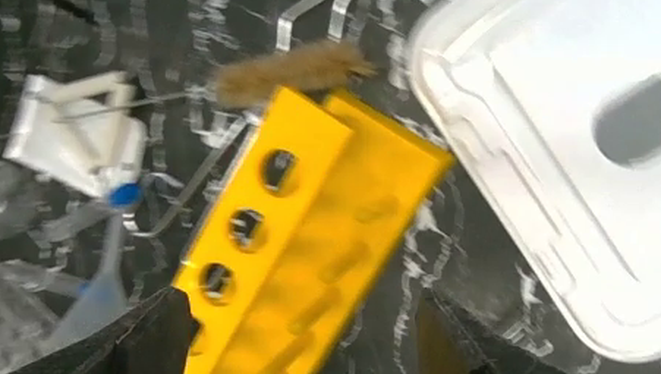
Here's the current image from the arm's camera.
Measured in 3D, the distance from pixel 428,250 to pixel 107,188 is 21.2 centimeters.
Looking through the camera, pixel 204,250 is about 30.4 centimeters away.
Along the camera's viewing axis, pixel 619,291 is 32.5 centimeters out.
